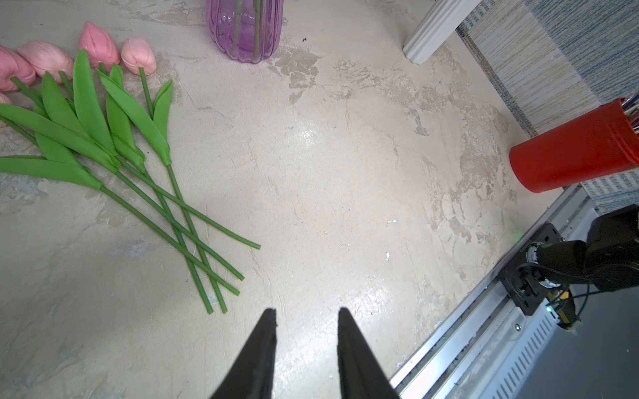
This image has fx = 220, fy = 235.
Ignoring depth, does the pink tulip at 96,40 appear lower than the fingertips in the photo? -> no
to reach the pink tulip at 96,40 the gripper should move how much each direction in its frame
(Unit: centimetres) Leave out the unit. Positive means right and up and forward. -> [-23.5, +11.8, +23.0]
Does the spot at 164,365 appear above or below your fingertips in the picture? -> below
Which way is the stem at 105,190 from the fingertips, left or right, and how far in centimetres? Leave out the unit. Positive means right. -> -20.9
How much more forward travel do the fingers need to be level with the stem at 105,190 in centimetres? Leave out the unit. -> 14.4
